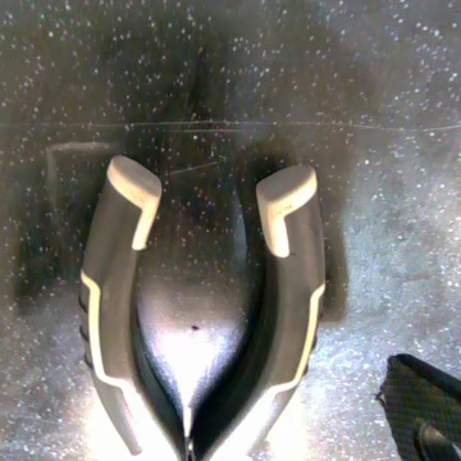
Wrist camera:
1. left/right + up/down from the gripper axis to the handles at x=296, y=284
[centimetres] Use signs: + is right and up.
[+2.6, +2.3]
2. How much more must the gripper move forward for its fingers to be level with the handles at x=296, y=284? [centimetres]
0.8
